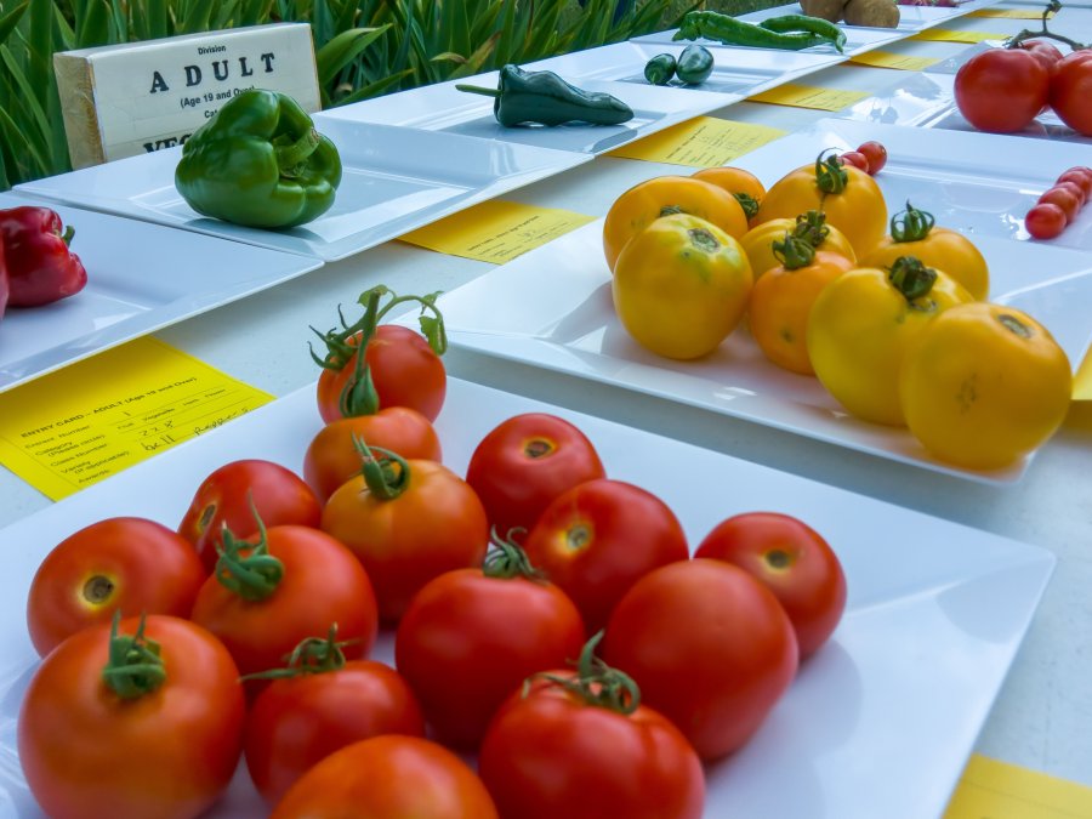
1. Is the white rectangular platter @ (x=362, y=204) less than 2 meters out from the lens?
yes
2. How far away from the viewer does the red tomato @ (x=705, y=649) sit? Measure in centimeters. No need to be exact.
58 centimeters or so.
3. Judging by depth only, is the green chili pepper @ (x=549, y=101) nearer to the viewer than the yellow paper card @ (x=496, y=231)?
no
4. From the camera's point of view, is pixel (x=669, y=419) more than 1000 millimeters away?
no
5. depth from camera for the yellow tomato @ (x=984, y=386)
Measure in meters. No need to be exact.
Depth: 0.68 meters.
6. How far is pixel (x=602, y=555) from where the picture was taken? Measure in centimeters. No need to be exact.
Looks like 61 centimeters.
